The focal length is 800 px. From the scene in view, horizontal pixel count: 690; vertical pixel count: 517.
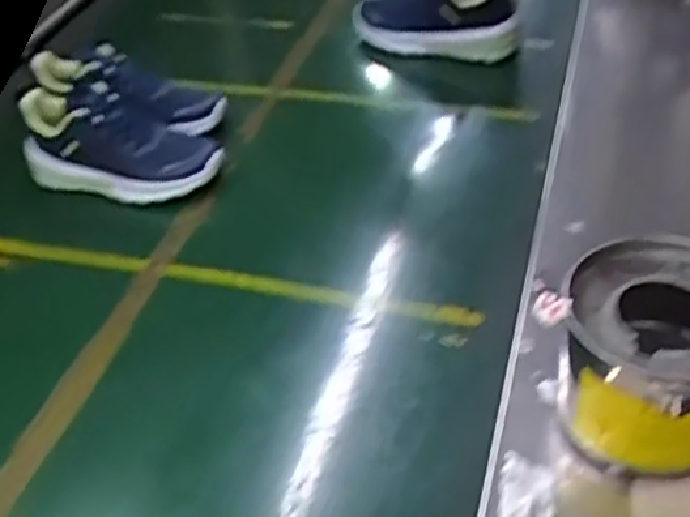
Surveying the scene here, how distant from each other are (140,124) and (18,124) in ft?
0.430

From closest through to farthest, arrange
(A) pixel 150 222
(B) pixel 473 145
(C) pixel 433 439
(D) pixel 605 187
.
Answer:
1. (C) pixel 433 439
2. (A) pixel 150 222
3. (B) pixel 473 145
4. (D) pixel 605 187

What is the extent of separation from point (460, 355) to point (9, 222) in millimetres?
582

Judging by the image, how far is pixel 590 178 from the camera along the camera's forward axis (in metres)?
1.282

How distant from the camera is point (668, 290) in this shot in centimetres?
57.3

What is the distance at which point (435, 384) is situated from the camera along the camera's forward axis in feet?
2.251

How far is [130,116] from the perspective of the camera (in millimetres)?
917

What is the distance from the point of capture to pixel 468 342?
0.711 m

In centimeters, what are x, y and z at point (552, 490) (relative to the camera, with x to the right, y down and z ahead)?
(14.8, 16.5, 55.9)

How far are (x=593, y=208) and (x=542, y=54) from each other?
37.1 centimetres

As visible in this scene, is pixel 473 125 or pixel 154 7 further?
pixel 154 7

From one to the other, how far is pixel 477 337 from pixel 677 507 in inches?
9.13

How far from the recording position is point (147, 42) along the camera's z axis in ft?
4.978

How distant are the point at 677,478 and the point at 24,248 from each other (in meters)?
0.668

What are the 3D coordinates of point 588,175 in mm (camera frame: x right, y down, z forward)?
(389, -132, 1271)

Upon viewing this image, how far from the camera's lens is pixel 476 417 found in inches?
26.41

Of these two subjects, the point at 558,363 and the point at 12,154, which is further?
the point at 12,154

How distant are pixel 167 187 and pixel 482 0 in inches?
18.50

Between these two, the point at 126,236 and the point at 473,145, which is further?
the point at 473,145

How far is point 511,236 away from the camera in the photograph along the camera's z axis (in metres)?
0.829

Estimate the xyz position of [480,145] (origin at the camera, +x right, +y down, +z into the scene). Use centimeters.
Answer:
(17.4, -14.4, 102.9)

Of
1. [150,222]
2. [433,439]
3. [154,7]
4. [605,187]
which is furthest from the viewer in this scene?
[154,7]

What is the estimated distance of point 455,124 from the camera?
102.3 cm
